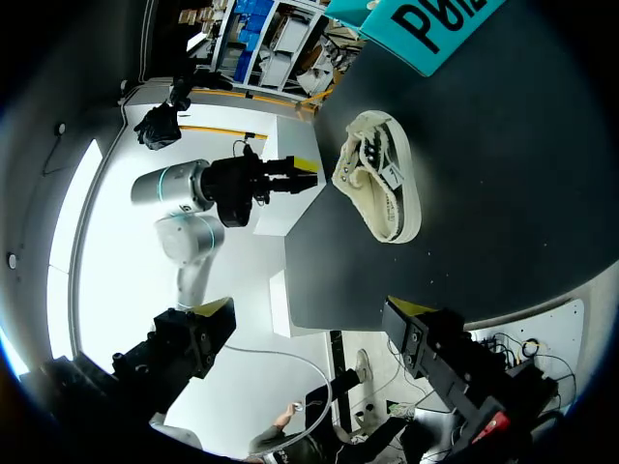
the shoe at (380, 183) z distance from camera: 275mm.
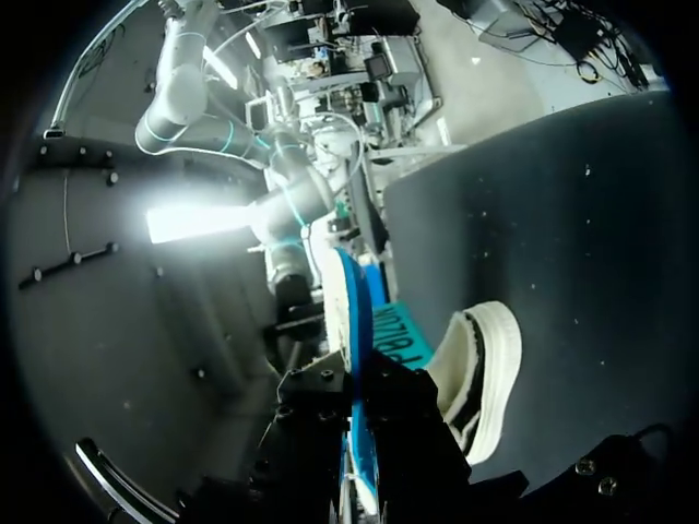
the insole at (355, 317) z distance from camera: 96mm.
